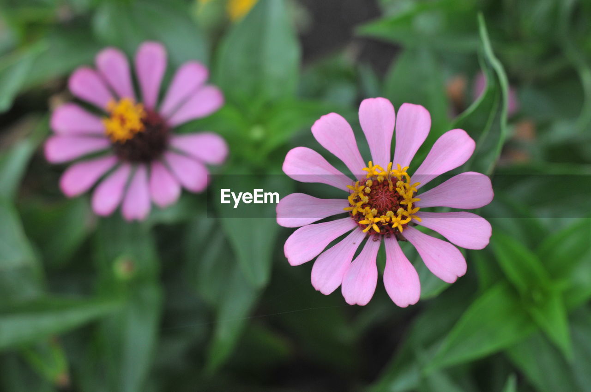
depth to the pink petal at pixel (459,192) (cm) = 19
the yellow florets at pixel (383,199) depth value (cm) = 19
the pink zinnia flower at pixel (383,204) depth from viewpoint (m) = 0.19
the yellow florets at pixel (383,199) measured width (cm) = 2
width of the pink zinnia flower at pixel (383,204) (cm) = 5
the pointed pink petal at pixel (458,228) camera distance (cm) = 19
